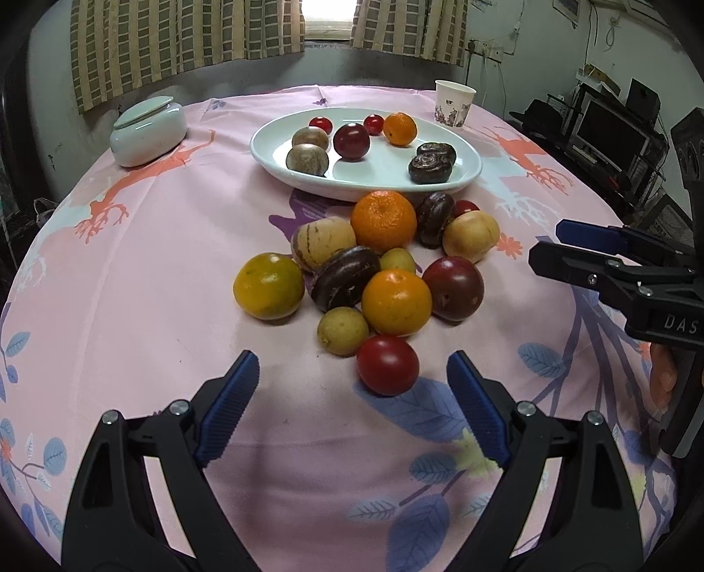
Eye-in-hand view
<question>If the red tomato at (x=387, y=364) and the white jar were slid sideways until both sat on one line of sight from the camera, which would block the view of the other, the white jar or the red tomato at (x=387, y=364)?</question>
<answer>The red tomato</answer>
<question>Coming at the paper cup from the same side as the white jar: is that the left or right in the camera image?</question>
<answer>Left</answer>
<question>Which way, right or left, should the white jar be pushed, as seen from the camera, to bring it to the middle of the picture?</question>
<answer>Right</answer>
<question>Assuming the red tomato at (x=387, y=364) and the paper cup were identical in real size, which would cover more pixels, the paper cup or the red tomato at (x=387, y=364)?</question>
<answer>The red tomato</answer>
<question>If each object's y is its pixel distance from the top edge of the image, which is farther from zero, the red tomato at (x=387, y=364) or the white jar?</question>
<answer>The red tomato</answer>
